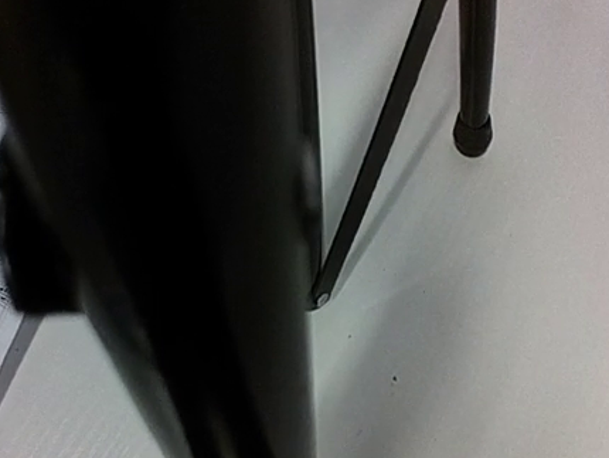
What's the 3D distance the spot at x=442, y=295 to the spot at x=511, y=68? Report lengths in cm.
~14.6 cm
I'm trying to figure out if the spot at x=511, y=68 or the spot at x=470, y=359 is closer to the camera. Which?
the spot at x=470, y=359
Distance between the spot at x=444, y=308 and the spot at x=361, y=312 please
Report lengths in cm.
~3.4 cm
